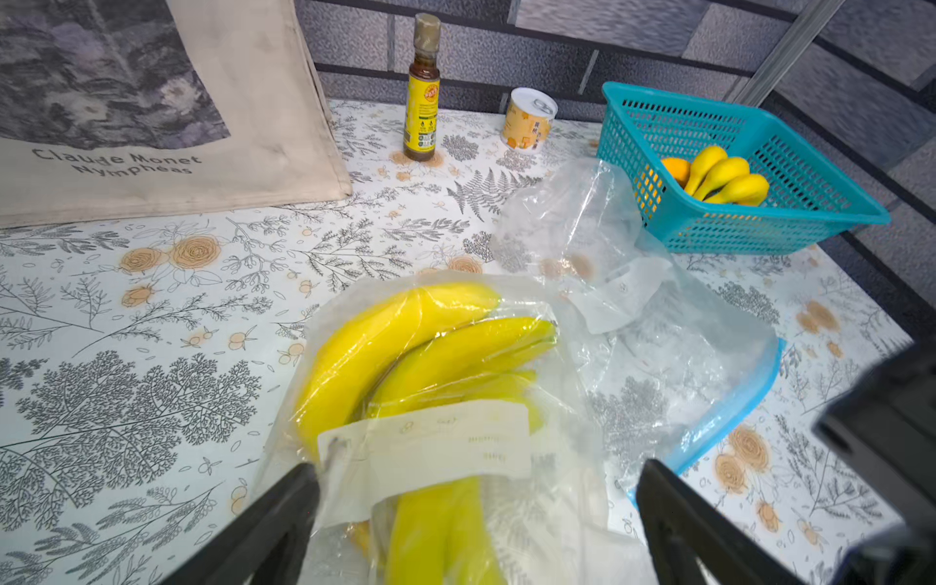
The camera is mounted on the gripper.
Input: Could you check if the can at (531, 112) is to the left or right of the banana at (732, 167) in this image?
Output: left
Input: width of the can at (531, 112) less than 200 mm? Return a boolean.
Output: True
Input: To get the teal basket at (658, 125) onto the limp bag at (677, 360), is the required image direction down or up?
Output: down
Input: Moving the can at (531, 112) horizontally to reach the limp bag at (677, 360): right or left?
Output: right
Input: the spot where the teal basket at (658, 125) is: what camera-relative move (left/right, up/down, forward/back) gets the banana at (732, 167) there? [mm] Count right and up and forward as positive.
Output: -52, 96, 90
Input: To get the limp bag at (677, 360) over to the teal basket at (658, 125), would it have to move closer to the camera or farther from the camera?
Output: farther
